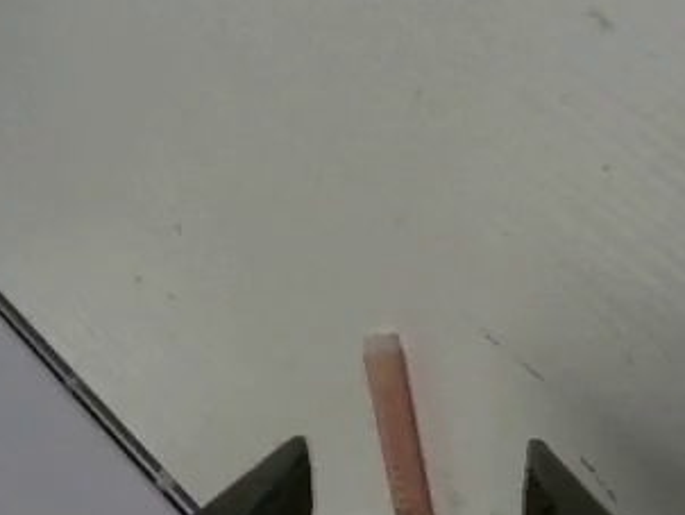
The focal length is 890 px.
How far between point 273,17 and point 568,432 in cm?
15.8

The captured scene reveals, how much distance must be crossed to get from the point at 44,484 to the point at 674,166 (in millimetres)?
343

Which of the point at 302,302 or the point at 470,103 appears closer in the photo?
the point at 470,103

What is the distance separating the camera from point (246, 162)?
0.312 m

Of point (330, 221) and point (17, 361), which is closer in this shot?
point (330, 221)

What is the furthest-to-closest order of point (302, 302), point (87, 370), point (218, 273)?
point (87, 370) → point (218, 273) → point (302, 302)

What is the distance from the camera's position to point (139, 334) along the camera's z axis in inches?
14.57

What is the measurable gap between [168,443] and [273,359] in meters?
0.079

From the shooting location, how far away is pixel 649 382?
0.232 meters

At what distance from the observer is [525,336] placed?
0.255 m

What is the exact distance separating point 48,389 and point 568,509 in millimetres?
350

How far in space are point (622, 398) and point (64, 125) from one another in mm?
245

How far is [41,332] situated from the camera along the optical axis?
414mm

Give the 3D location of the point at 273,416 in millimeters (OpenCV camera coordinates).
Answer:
(-25, 59, 330)

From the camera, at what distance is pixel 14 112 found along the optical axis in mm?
389

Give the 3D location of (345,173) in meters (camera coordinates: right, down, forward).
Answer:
(0.002, -0.026, 0.286)

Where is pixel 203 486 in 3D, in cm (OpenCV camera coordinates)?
(-5.7, 9.4, 36.5)

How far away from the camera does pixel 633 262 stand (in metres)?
0.229

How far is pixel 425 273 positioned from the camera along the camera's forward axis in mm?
274

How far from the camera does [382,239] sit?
0.924ft

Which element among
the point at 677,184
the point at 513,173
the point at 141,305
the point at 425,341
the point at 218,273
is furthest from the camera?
the point at 141,305

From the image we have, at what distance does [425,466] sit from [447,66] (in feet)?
0.415

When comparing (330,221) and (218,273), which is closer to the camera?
(330,221)
